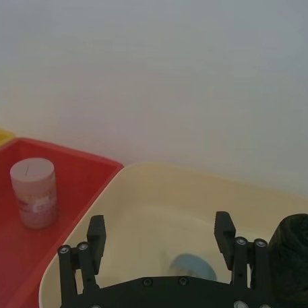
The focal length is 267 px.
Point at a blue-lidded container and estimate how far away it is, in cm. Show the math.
Location: (191, 265)
Endpoints: (171, 262), (212, 268)
Size in the image = sqrt((212 - 171)^2 + (268 - 262)^2) = 41 px
Physical size: about 5.0 cm
Distance = focal length * physical size / size in the image = 267 * 5.0 / 41 = 32.6 cm
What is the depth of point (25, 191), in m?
0.300
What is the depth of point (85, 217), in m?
0.265
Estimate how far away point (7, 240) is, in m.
0.319
